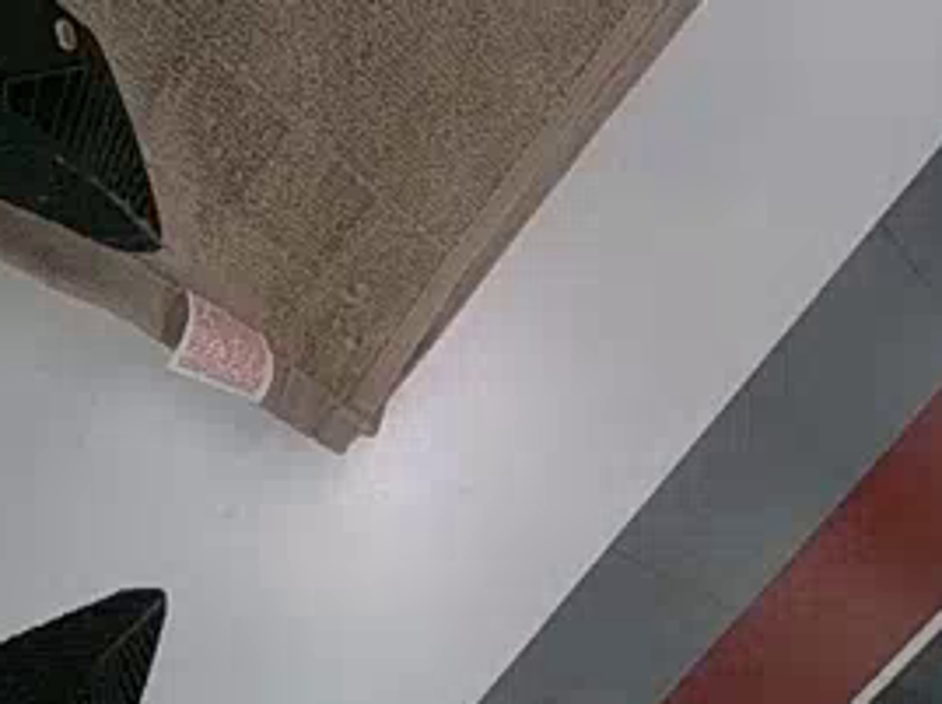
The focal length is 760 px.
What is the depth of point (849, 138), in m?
0.28
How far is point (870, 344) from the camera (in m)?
1.59
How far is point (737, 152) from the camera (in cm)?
26.8
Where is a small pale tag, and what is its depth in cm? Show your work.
Location: (225, 352)
Opposite edges: (211, 385), (236, 319)
Span in the image = √((236 − 211)² + (385 − 319)²) = 71 px
True span ≈ 1.9 cm
Distance = focal length × true span ÷ span in the image = 760 × 1.9 ÷ 71 = 20.3 cm
